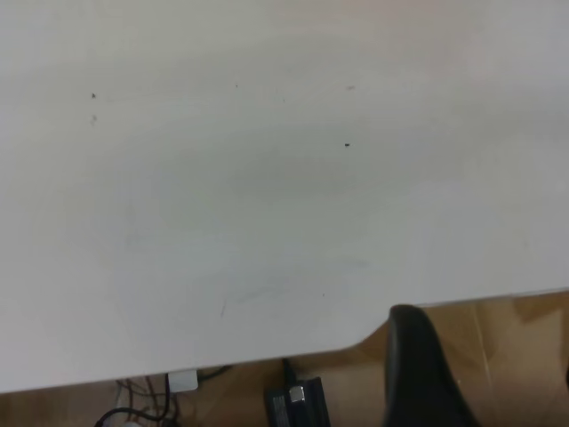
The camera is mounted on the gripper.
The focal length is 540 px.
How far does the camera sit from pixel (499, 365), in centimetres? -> 111.8
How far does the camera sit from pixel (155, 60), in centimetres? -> 46.6
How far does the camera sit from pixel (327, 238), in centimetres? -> 42.6
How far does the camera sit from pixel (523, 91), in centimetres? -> 45.9
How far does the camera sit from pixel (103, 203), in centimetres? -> 43.3
